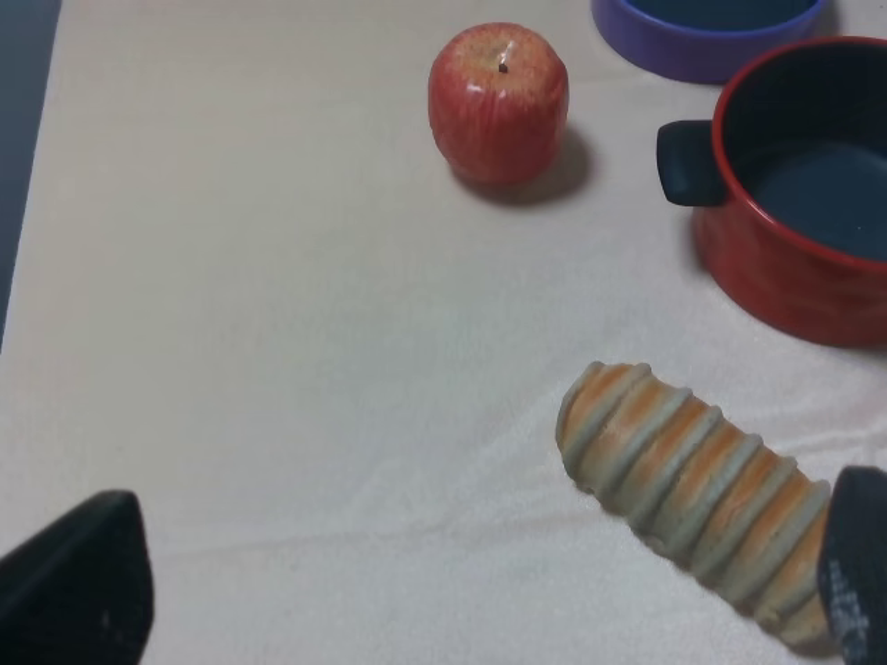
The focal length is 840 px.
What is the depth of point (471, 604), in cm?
35.8
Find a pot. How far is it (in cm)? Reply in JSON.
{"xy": [797, 201], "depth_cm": 46.2}
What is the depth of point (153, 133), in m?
0.517
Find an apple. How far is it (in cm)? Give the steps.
Pixel: (499, 104)
Edges: (428, 105), (567, 105)
Size in pixels = 567 - 428 = 139 px
Real size: about 7.2 cm
Depth = focal length * real size / size in pixels = 840 * 7.2 / 139 = 43.5 cm
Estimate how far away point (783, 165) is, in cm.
47.4
